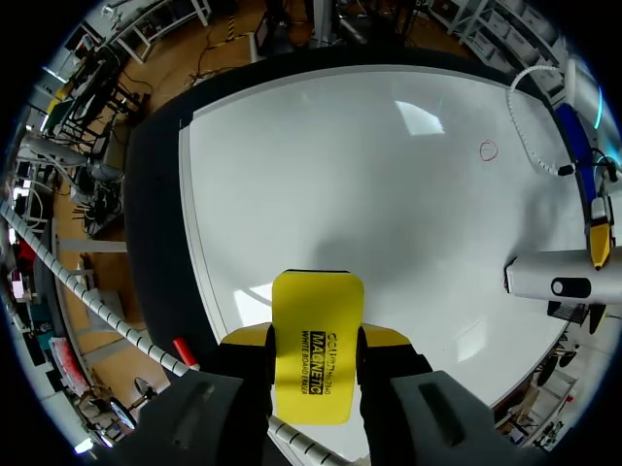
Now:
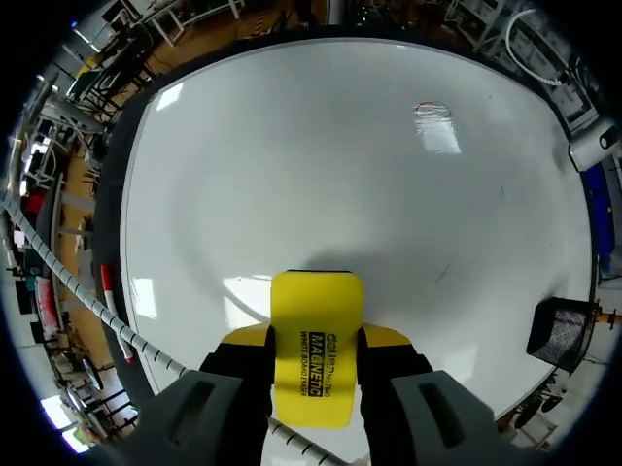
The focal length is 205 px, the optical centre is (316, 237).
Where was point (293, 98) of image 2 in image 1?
[399, 143]
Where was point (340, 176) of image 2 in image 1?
[451, 221]
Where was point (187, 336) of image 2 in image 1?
hidden
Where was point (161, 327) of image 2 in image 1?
hidden
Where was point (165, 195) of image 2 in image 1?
[280, 253]
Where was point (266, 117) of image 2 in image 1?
[382, 164]
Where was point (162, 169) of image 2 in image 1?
[260, 221]
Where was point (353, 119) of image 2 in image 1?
[448, 168]
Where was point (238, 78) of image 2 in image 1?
[322, 107]
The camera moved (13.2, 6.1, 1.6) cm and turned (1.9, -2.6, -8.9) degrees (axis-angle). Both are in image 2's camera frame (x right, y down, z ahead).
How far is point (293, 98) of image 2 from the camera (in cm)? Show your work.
Match in image 1: (399, 143)
Lens distortion: too large to triangulate
Depth ≈ 16.9 cm
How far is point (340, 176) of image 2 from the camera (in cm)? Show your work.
Match in image 1: (451, 221)
Lens distortion: too large to triangulate
Depth ≈ 15.9 cm
